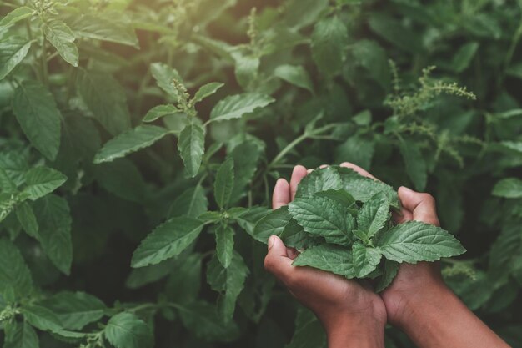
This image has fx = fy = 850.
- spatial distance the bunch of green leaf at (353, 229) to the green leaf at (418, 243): 0.05 meters
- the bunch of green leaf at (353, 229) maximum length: 0.15 meters
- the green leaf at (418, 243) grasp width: 0.03 meters
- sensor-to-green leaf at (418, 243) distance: 0.67 meters
